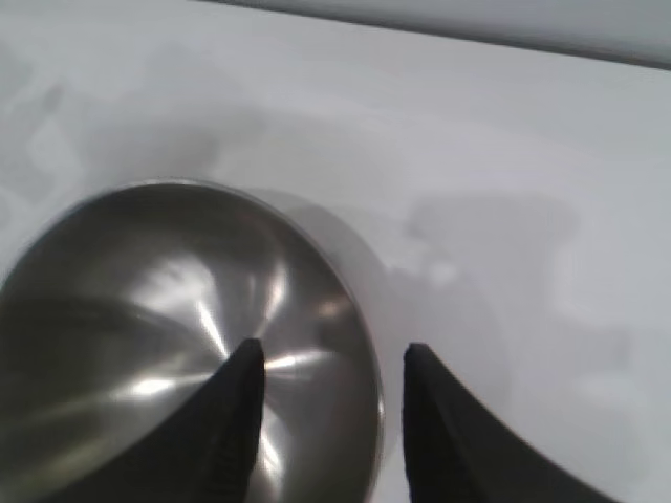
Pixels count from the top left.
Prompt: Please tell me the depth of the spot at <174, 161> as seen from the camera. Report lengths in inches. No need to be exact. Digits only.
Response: 17

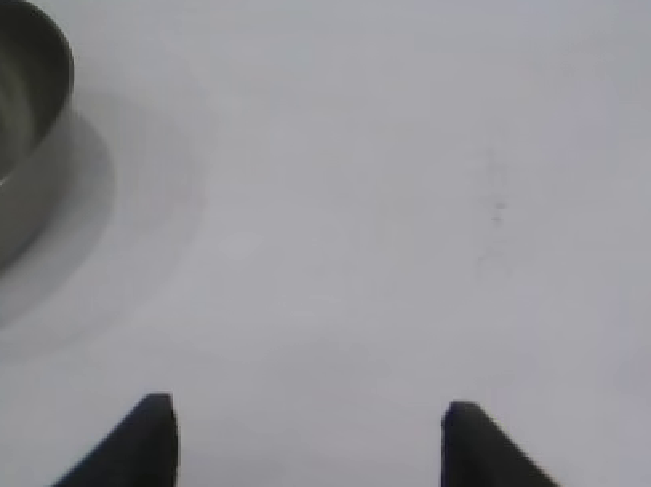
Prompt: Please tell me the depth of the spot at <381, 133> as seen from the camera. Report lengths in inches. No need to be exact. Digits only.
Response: 20

